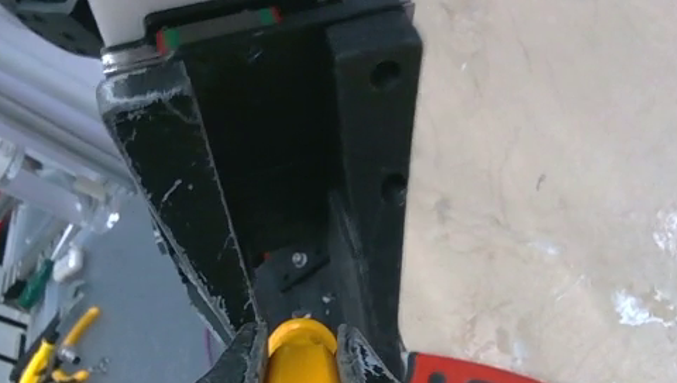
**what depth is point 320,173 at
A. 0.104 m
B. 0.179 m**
B

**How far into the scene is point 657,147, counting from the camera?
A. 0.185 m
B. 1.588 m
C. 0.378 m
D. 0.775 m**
C

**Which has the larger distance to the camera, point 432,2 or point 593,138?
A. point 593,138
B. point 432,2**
B

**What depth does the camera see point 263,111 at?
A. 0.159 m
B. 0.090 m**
A

